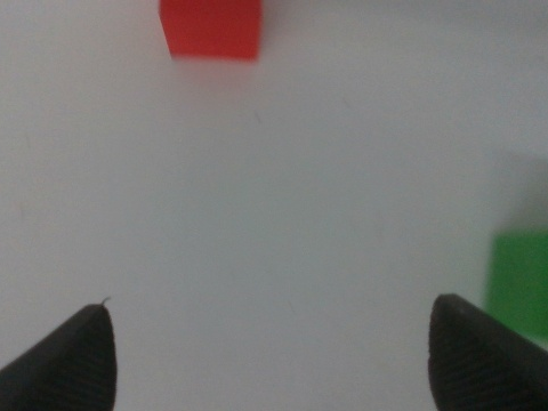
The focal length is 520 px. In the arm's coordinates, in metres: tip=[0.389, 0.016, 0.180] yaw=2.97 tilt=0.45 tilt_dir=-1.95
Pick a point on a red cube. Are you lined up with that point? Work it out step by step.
Red cube: at (210, 26)
Going straight down, the gripper lands at: (234, 284)
Offset right in the picture ≈ -0.009 m
Offset up in the picture ≈ 0.136 m
Picture right, in the arm's axes = (cos(yaw), sin(yaw)) = (cos(2.97), sin(2.97)) = (-0.985, 0.171)
Picture up, in the arm's axes = (-sin(yaw), cos(yaw)) = (-0.171, -0.985)
Move = offset right × picture right + offset up × picture up = -0.009 × (-0.985, 0.171) + 0.136 × (-0.171, -0.985) = (-0.014, -0.135) m
Target = tip + move = (0.389, 0.016) + (-0.014, -0.135) = (0.375, -0.119) m
Distance to move = √((-0.014)² + (-0.135)²) = 0.136 m
Lined up (within 0.02 m)? 0.136 ≥ 0.02, so no
